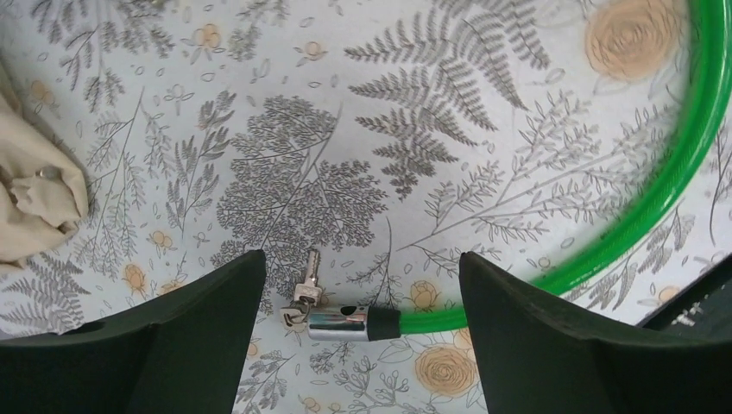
**Is the point at (295, 53) further away from the camera than the point at (142, 216)?
[A] No
[B] Yes**
A

**How far does the point at (444, 319) lie from the point of view of this shot?
[A] 22.7 centimetres
[B] 42.9 centimetres**
A

**Distance between the point at (142, 216) and the point at (421, 165) please
[A] 169.1 centimetres
[B] 41.1 centimetres
[C] 20.3 centimetres
[D] 83.4 centimetres**
C

**What depth does the camera see the point at (646, 209) at?
[A] 18.7 centimetres
[B] 70.3 centimetres
[C] 36.2 centimetres
[D] 136.5 centimetres**
A

**How far back from the lens is the point at (290, 76)?
[A] 35.0 centimetres
[B] 21.5 centimetres**
B

**Say the depth of the point at (26, 148).
[A] 24.6 centimetres
[B] 41.9 centimetres**
A

